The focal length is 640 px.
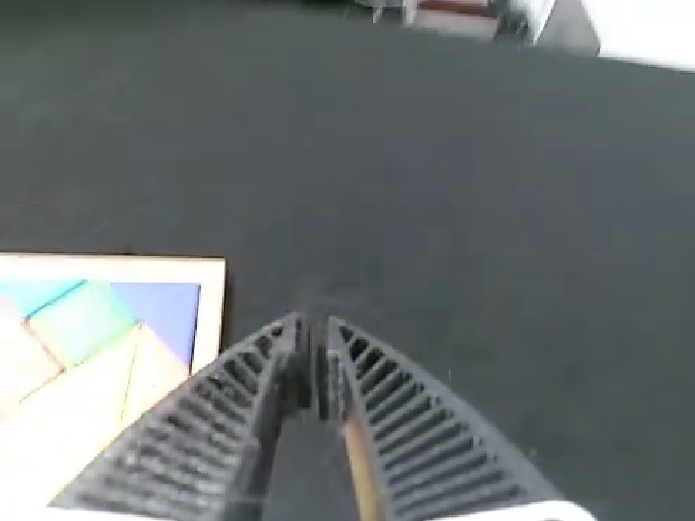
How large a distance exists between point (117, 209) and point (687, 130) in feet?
1.13

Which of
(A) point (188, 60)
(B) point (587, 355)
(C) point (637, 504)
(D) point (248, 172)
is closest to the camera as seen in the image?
(C) point (637, 504)

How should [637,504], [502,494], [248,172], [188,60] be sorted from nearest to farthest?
[502,494] → [637,504] → [248,172] → [188,60]

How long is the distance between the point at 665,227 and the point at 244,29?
0.29 m

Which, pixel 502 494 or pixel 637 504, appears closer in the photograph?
pixel 502 494

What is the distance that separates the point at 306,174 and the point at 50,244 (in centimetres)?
13.7

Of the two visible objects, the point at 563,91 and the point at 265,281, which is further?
the point at 563,91

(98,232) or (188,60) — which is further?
(188,60)

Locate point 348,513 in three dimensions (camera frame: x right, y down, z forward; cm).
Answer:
(0.0, 9.9, 26.2)

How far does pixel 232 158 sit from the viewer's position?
0.36m

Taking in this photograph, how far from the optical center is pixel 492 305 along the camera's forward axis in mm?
320

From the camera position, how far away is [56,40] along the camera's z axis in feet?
1.38

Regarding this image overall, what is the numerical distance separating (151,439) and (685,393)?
280 millimetres

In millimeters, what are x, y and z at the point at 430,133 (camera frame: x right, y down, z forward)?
(50, -77, 385)

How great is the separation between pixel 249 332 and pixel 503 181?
168 mm

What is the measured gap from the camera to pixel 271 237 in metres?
0.34

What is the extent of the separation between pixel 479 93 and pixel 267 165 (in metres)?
0.15

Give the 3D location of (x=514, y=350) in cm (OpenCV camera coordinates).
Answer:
(7.9, 4.2, 30.7)

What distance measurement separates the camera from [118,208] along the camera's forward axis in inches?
13.42

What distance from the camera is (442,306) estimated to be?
0.32 metres

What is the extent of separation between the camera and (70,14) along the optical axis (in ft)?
1.43

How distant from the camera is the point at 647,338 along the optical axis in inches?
12.44

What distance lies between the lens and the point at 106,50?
41.5 cm
